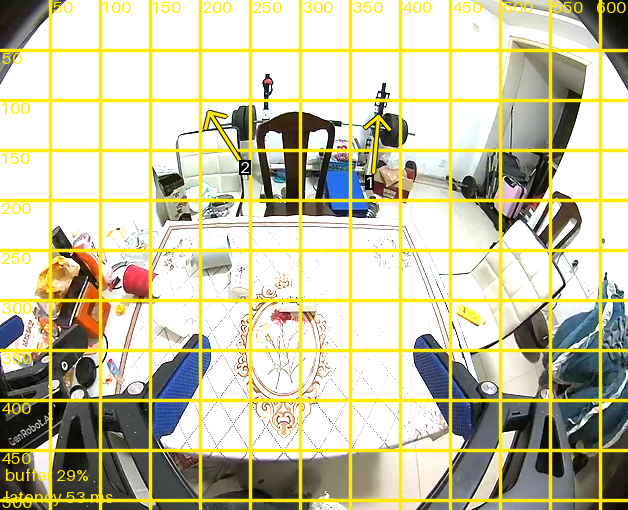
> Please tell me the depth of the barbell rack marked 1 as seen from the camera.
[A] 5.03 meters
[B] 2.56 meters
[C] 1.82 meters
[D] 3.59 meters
C
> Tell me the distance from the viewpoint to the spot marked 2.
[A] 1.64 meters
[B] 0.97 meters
A
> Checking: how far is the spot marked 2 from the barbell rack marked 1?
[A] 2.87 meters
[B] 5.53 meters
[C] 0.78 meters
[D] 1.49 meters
D
